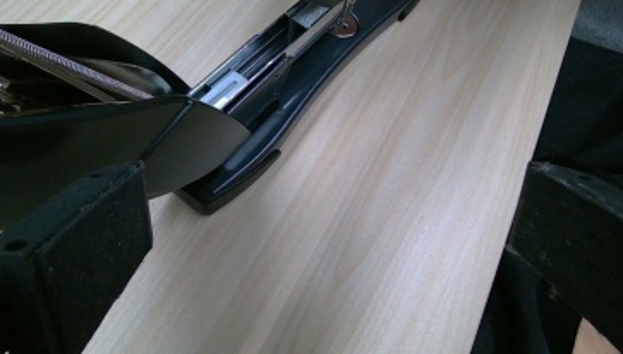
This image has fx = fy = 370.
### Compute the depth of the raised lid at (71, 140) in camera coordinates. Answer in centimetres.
It's about 7.3 cm away.

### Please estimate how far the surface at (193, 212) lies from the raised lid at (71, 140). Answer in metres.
Around 0.114 m.

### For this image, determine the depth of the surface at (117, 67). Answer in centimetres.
Close to 12.0 cm.

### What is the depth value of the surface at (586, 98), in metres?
Estimated at 0.270 m.

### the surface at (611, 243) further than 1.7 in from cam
yes

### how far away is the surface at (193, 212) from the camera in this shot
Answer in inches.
It's 7.2 in away.

